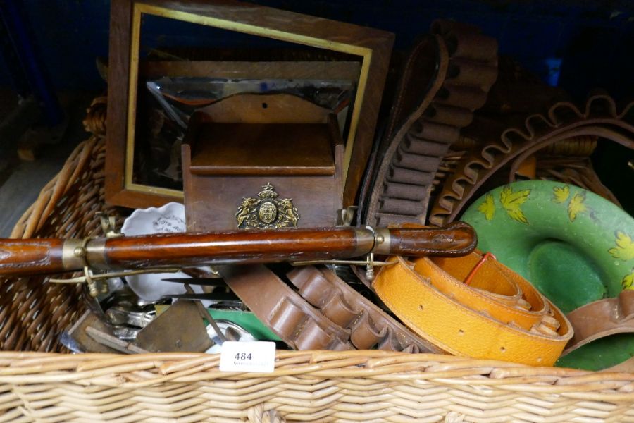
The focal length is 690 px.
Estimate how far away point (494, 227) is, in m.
0.793
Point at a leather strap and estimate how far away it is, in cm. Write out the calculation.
Position in the image: (320, 321)
Endpoints: (219, 270), (441, 352)
Apparent size = √((441 − 219)² + (352 − 270)²) = 237 px
Physical size ≈ 23.8 cm
Distance = focal length × physical size ÷ apparent size = 690 × 23.8 ÷ 237 = 69.3 cm
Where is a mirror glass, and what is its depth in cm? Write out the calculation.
Position in the image: (214, 77)
Endpoints: (132, 107), (362, 56)
Apparent size = √((362 − 132)² + (107 − 56)²) = 236 px
Physical size ≈ 27.6 cm
Distance = focal length × physical size ÷ apparent size = 690 × 27.6 ÷ 236 = 80.7 cm
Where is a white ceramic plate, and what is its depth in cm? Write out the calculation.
Position in the image: (156, 225)
Endpoints: (153, 300), (157, 207)
Apparent size = √((157 − 153)² + (300 − 207)²) = 93 px
Physical size ≈ 11.2 cm
Distance = focal length × physical size ÷ apparent size = 690 × 11.2 ÷ 93 = 83.1 cm
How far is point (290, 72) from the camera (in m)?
0.791
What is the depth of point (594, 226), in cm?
72.7
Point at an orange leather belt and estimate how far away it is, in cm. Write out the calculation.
Position in the image: (474, 309)
Endpoints: (377, 276), (570, 338)
Apparent size = √((570 − 377)² + (338 − 276)²) = 203 px
Physical size ≈ 19.9 cm
Distance = focal length × physical size ÷ apparent size = 690 × 19.9 ÷ 203 = 67.6 cm
